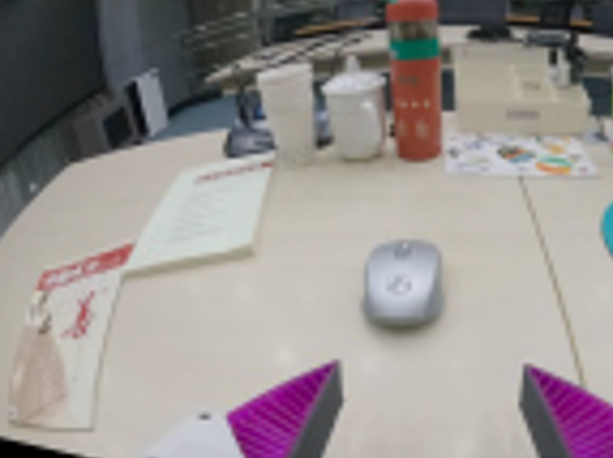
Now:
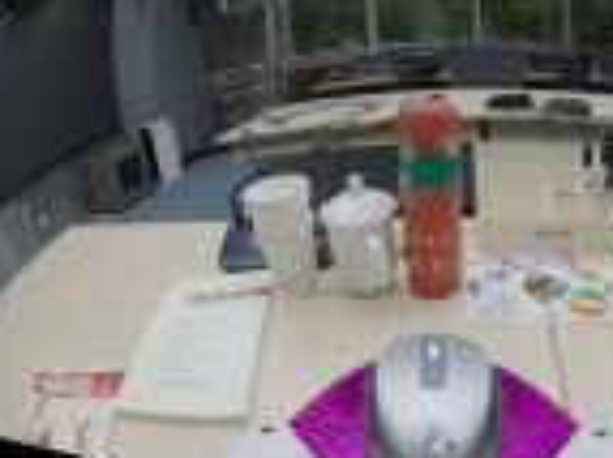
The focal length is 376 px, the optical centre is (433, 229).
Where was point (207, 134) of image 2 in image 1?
[192, 84]
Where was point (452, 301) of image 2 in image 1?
[433, 162]
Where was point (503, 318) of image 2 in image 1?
[479, 172]
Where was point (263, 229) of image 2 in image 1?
[271, 102]
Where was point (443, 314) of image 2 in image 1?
[426, 169]
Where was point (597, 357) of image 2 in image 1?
[562, 199]
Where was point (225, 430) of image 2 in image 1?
[231, 263]
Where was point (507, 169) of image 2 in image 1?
[482, 65]
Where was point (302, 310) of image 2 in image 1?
[302, 175]
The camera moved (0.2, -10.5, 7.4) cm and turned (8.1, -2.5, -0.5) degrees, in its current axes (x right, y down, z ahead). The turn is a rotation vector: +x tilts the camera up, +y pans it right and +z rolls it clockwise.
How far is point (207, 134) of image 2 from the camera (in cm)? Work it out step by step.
In image 1: (192, 84)
Lens distortion: too large to triangulate
Depth ≈ 465.6 cm
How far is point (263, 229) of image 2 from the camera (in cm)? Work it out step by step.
In image 1: (271, 102)
Lens distortion: too large to triangulate
Depth ≈ 40.8 cm
